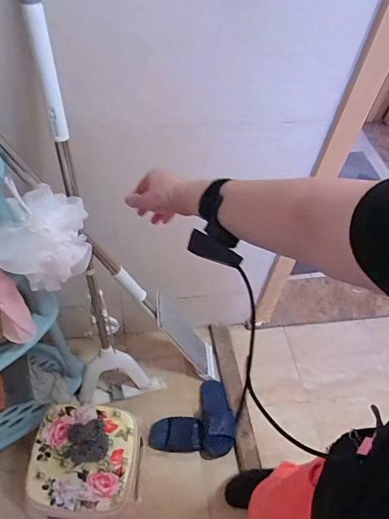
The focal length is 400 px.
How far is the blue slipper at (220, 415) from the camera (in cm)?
122.4
